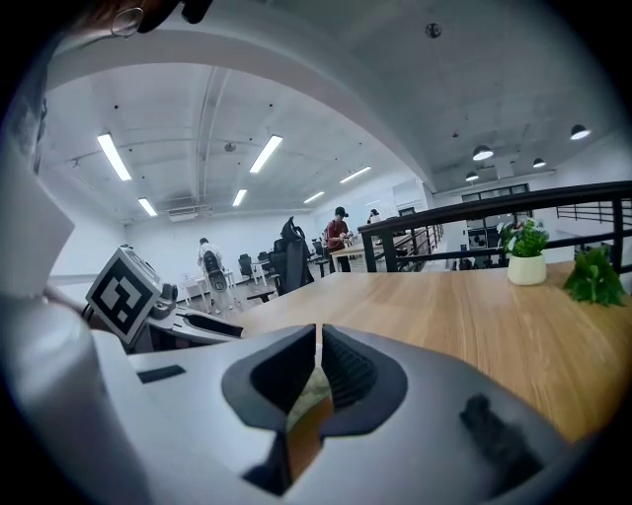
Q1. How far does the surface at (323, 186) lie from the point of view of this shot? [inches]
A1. 241.3 in

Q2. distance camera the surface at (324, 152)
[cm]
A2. 408.8 cm

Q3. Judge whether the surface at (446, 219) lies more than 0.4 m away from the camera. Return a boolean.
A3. true

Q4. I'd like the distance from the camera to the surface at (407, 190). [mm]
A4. 4481 mm

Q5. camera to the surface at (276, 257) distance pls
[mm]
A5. 1906 mm

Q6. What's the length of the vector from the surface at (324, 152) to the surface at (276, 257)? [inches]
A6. 153.6 in

